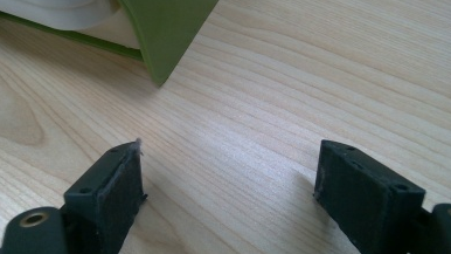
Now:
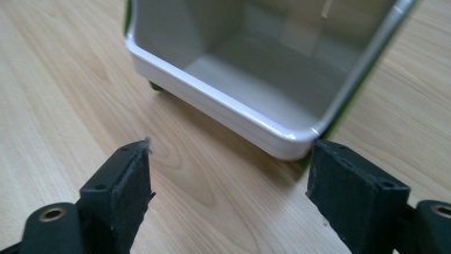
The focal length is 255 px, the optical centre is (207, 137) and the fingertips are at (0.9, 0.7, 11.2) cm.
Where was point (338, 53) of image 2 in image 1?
out of view
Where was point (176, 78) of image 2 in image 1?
out of view
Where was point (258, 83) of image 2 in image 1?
out of view
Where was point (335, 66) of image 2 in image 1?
out of view
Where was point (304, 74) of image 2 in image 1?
out of view
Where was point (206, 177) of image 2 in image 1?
[33, 110]
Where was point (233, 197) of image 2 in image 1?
[70, 125]
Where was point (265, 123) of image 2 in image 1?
out of view
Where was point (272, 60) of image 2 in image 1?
out of view
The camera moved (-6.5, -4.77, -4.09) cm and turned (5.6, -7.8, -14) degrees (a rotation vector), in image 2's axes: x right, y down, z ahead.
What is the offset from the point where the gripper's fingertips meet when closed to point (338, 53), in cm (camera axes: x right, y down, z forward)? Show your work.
Same point in image 1: out of view, so can't triangulate
Estimated depth ≈ 23.0 cm
Right of the camera = (x - centre x) × depth / focal length = (338 - 207) × 23.0 / 255 = 11.8 cm
Down from the camera = (y - centre y) × depth / focal length = (53 - 137) × 23.0 / 255 = -7.6 cm
From the fingertips = (right, down, depth) - fingertips = (11.8, -7.6, 23.0) - (0.9, 0.7, 11.2) = (10.9, -8.3, 11.8) cm
Would the fingertips close on that exact spot? no
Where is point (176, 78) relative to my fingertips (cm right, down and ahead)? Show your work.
Same point in image 1: out of view, so can't triangulate
Estimated depth ≈ 15.0 cm
Right of the camera = (x - centre x) × depth / focal length = (176 - 207) × 15.0 / 255 = -1.8 cm
Down from the camera = (y - centre y) × depth / focal length = (78 - 137) × 15.0 / 255 = -3.5 cm
From the fingertips = (right, down, depth) - fingertips = (-1.8, -3.5, 15.0) - (0.9, 0.7, 11.2) = (-2.7, -4.2, 3.8) cm
Would the fingertips close on that exact spot? no
